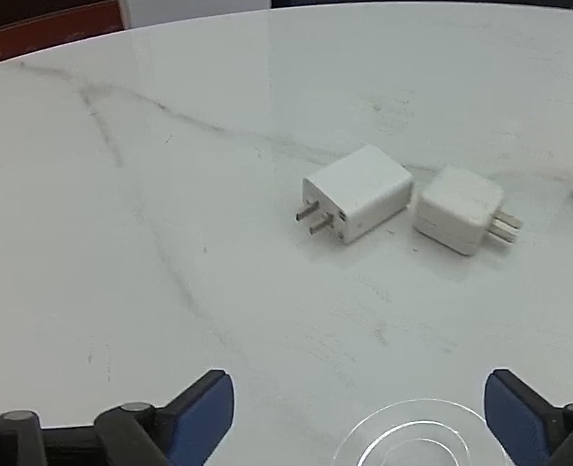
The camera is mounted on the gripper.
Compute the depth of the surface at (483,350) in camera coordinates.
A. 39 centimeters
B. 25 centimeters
B.
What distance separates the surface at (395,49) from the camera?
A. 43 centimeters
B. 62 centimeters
A.
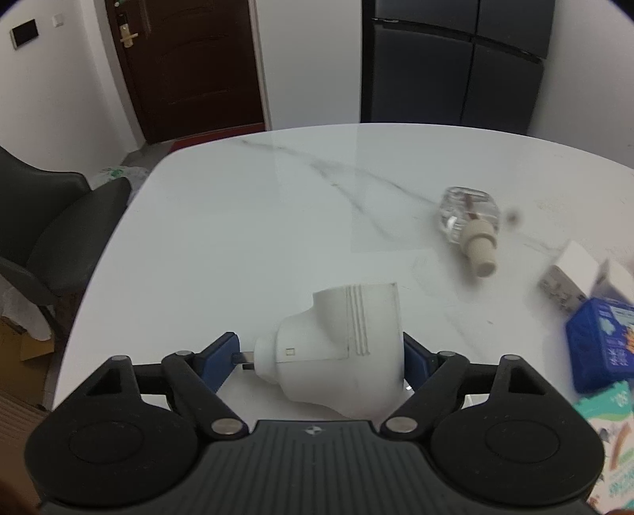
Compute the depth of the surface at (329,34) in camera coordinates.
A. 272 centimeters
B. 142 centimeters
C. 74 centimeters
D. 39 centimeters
C.
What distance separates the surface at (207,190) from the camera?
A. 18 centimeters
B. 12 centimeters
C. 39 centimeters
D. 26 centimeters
D.
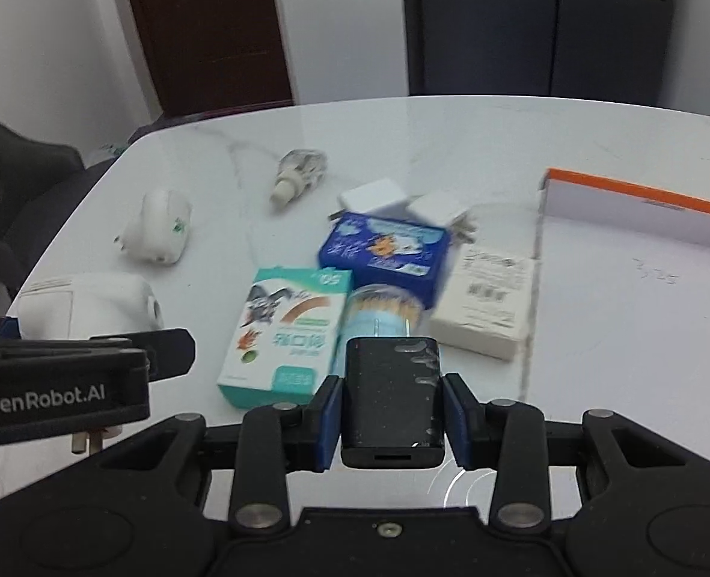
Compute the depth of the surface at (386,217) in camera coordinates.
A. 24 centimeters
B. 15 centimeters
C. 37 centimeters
C.
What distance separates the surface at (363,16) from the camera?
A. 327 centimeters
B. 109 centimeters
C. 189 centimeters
B.
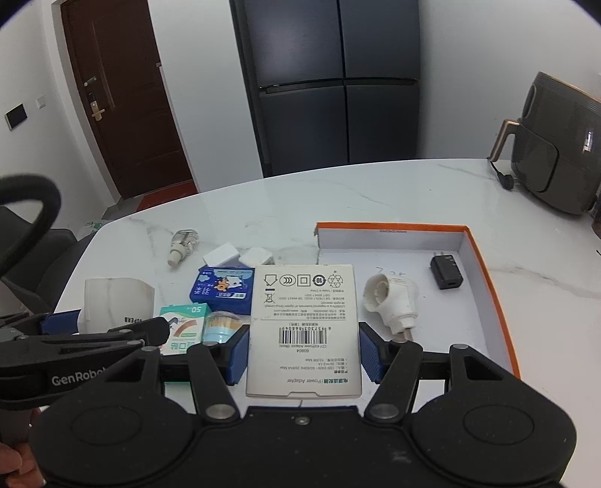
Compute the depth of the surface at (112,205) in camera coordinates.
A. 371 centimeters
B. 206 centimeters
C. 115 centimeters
B.
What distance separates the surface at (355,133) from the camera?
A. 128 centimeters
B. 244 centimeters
A.
